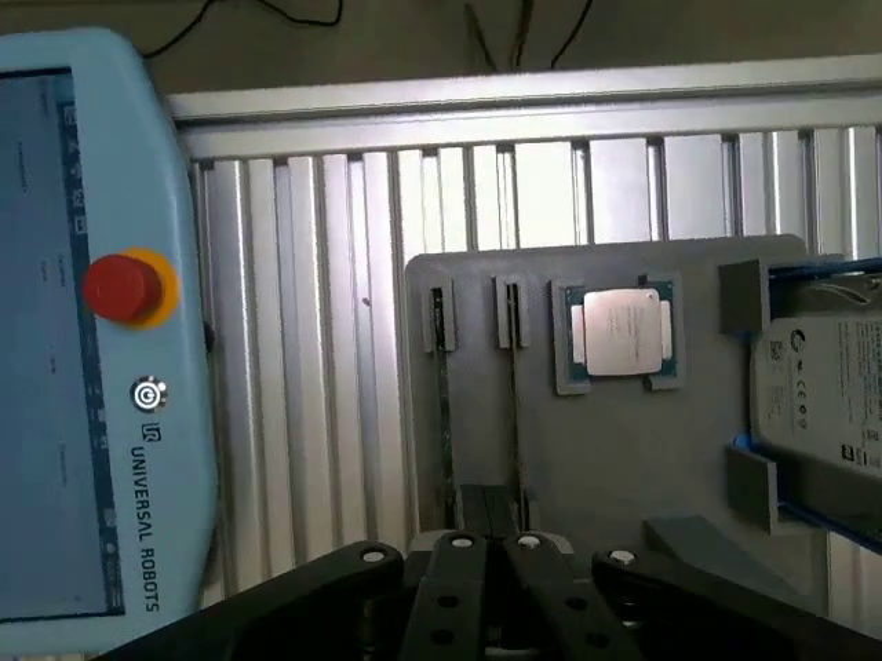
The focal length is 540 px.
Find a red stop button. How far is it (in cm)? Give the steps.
Pixel: (120, 285)
Edges: (116, 321), (129, 256)
Size in the image = sqrt((129 - 116)**2 + (321 - 256)**2) = 66 px
Real size ~ 2.9 cm
Distance = focal length * real size / size in the image = 540 * 2.9 / 66 = 23.7 cm
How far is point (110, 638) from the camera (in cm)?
25.8
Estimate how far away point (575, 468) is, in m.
0.282
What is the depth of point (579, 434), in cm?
28.1
